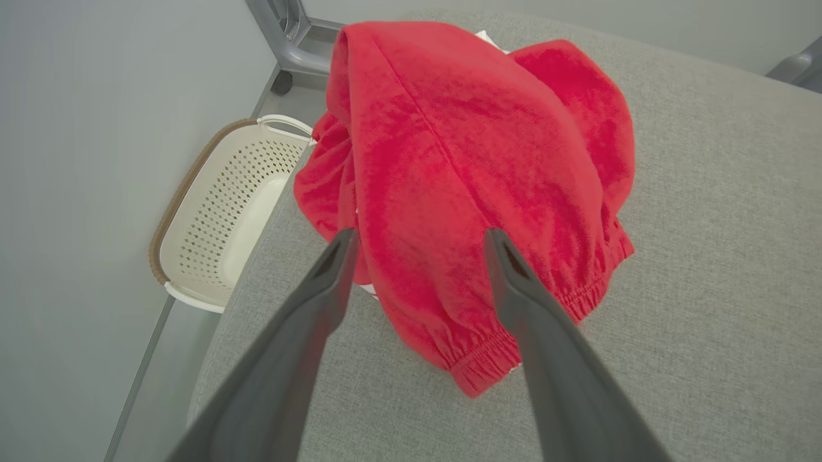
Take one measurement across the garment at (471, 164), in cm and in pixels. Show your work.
True span ≈ 16.8 cm
Edge pixels: (366, 23), (583, 316)
Span in pixels = sqrt((583 - 366)^2 + (316 - 23)^2) = 365 px
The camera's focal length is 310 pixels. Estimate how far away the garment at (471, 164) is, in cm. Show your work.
Distance = focal length * true span / span in pixels = 310 * 16.8 / 365 = 14.3 cm
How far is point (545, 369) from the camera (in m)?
0.064
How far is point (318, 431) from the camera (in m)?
0.200
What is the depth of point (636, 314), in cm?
20.6
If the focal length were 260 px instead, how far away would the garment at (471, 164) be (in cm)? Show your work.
Distance = focal length * true span / span in pixels = 260 * 16.8 / 365 = 12.0 cm
